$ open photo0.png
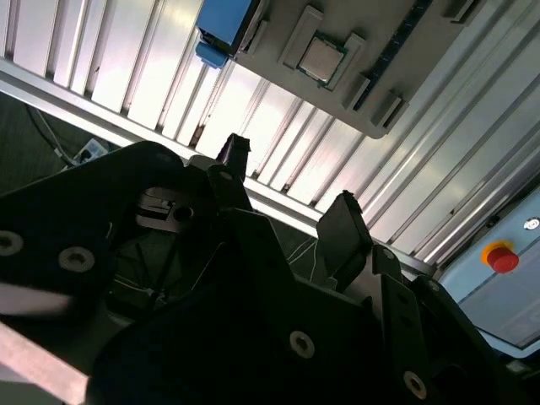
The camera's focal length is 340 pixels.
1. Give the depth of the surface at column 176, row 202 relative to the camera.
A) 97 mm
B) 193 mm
A)
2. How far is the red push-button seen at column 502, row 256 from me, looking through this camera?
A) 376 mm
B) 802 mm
A)
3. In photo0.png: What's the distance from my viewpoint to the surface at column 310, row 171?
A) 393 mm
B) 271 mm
A)
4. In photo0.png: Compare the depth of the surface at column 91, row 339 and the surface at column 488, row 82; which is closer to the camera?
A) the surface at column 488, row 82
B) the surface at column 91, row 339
B)
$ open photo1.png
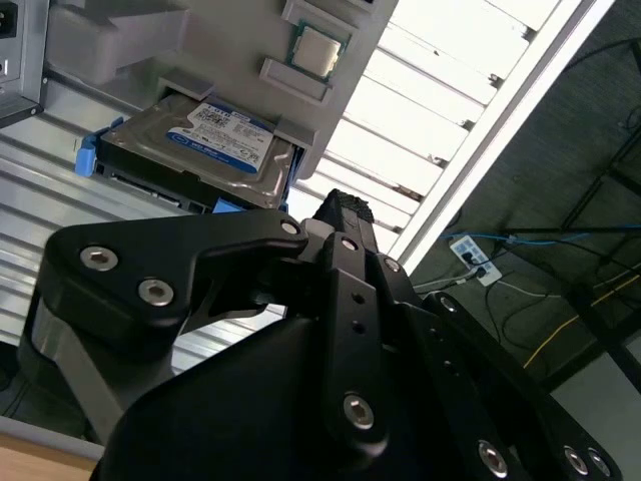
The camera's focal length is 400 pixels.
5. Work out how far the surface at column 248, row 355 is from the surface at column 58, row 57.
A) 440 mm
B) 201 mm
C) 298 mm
B)
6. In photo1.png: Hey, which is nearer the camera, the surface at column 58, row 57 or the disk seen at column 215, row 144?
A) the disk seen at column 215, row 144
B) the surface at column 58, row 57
B)
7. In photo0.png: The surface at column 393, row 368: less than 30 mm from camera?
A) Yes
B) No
B)
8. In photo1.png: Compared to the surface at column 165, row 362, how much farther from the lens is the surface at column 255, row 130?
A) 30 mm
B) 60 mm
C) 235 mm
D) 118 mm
C)
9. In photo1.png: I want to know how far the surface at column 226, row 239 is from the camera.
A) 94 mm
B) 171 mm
A)
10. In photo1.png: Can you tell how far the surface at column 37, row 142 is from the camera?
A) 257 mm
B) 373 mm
B)
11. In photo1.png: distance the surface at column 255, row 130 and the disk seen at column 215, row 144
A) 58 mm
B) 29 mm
A)
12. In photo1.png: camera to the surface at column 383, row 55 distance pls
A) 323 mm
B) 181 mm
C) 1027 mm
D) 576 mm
A)
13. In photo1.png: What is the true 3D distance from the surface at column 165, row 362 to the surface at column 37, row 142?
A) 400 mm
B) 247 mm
A)
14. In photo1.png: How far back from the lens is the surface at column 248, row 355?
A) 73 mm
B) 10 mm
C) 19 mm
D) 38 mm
A)
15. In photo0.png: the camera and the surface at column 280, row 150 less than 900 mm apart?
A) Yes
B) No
A)
